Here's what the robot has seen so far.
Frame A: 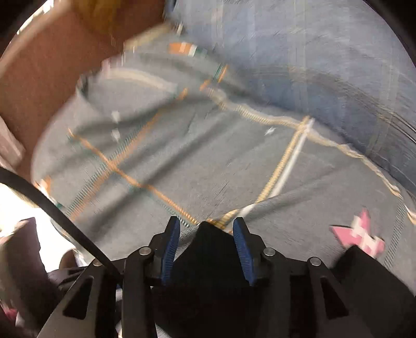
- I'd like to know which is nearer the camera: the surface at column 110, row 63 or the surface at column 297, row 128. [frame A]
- the surface at column 297, row 128
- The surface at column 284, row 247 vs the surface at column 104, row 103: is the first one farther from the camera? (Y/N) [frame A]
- N
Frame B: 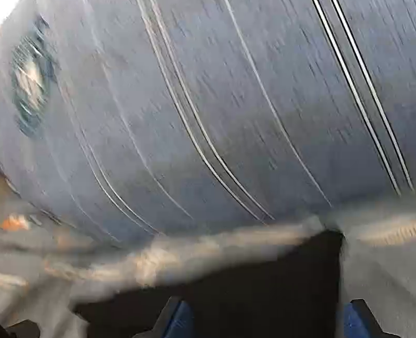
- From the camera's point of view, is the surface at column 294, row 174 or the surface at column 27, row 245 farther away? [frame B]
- the surface at column 27, row 245
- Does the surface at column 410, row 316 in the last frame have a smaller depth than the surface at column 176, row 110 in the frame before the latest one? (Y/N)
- Y
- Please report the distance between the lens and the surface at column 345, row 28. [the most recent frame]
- ~0.223 meters
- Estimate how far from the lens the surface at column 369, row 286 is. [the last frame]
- ~0.183 meters
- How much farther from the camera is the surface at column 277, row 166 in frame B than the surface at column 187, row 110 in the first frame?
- 0.064 meters
